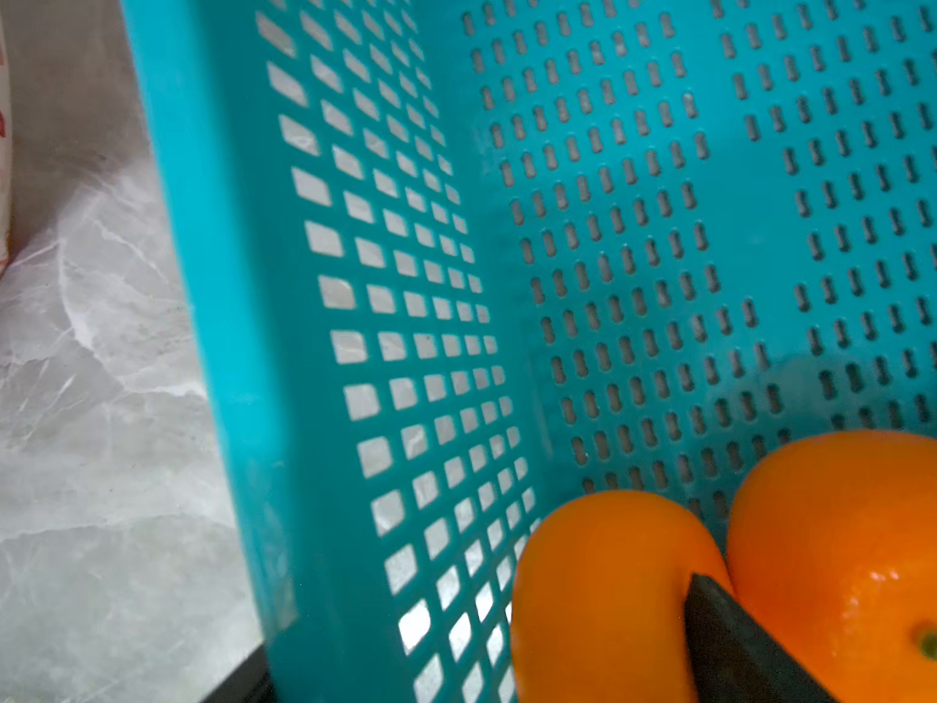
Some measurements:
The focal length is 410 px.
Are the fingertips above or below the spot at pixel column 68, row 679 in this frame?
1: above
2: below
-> 1
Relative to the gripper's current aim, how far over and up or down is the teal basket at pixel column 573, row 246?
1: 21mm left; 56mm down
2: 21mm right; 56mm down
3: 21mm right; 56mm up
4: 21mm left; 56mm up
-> 3
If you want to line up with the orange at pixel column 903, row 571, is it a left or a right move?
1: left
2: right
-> 2
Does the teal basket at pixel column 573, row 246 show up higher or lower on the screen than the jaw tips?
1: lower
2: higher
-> 2
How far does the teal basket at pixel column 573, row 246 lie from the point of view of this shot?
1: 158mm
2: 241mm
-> 1
